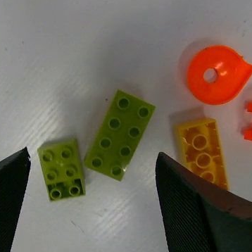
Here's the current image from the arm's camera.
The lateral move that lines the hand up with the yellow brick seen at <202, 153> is 3.5 inches right.
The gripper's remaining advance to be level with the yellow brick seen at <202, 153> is 1.8 inches.
